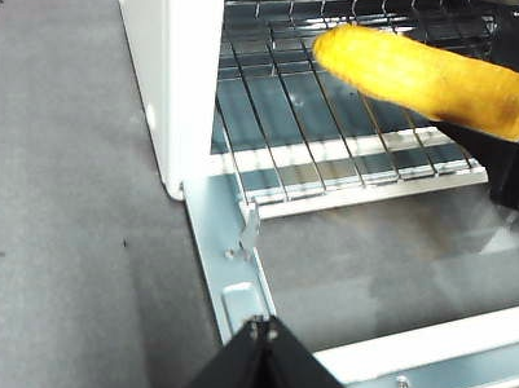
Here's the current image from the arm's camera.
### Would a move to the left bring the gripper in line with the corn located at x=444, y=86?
no

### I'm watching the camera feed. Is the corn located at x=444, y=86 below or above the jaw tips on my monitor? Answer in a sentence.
In the photo, the corn located at x=444, y=86 is above the jaw tips.

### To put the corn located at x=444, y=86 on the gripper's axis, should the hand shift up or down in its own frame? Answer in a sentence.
In gripper coordinates, pointing straight at the corn located at x=444, y=86 requires the gripper to move up.

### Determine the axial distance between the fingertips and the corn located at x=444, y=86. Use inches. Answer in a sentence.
In the pointing direction, the distance still to close between the jaws and the corn located at x=444, y=86 is 7.7 inches.

